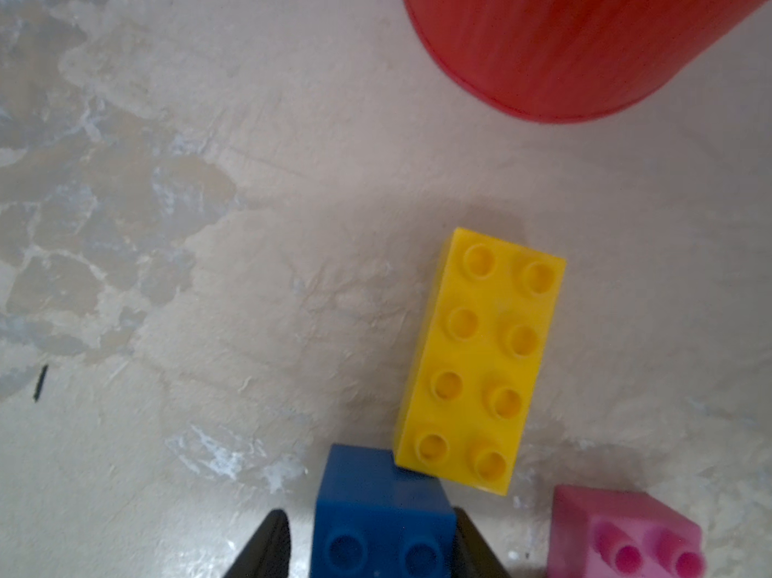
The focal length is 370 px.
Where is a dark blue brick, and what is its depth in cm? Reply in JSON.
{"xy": [382, 568], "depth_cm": 8.0}
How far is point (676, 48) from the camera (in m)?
0.09
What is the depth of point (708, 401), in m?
0.12
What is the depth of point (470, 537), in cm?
8.2
